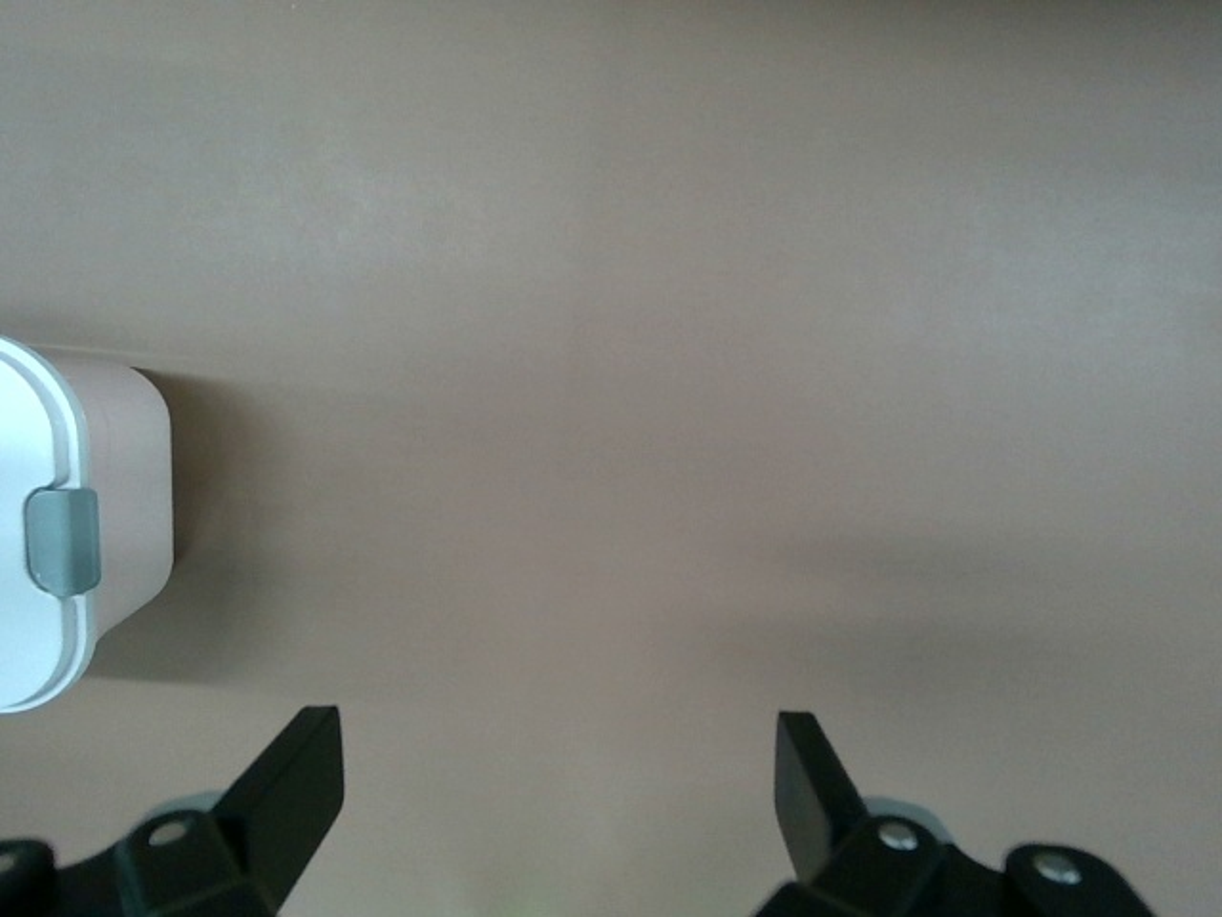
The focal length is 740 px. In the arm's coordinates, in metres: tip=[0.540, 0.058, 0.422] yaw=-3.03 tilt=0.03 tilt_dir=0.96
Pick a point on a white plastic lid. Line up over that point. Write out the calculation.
White plastic lid: at (48, 505)
Spot straight below the gripper: (606, 464)
Error right in the image ≈ -0.325 m
Error up in the image ≈ 0.000 m
Image right, in the arm's axes = (cos(yaw), sin(yaw)) = (cos(-3.03), sin(-3.03)) = (-0.994, -0.111)
Image up, in the arm's axes = (-sin(yaw), cos(yaw)) = (0.111, -0.994)
Move = error right · image right + error up · image up = -0.325 · (-0.994, -0.111) + 0.000 · (0.111, -0.994) = (0.323, 0.036) m
Target = tip + move = (0.540, 0.058) + (0.323, 0.036) = (0.863, 0.094) m
Distance to move = √(0.323² + 0.036²) = 0.325 m
Lined up before moving (within 0.02 m)? 0.325 ≥ 0.02, so no
